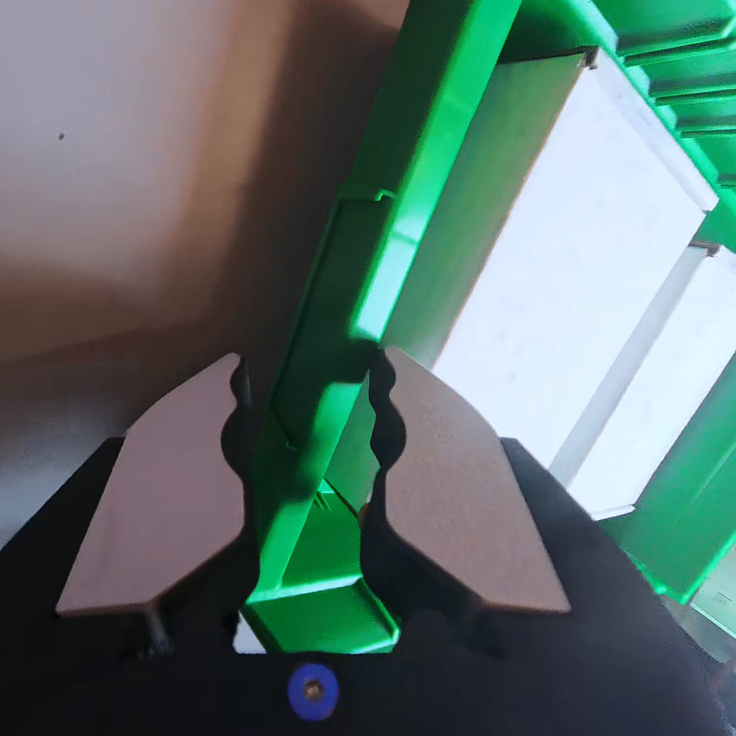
Of point <524, 10> and point <568, 464>, the one sitting further away is point <568, 464>.
The image puts point <447, 66> at a depth of 11 cm.
Of point <325, 549> and point <461, 237>, the camera is farther from point <325, 549>.
The segment joining point <524, 10> and point <456, 296> has a length of 7 cm.
The Euclidean distance from point <325, 549> to point <568, 464> measures 14 cm.
Between point <618, 629> and point <456, 296>, the one lying at greater depth is point <456, 296>.
Point <618, 629> and point <461, 237> sit about 11 cm from each other.
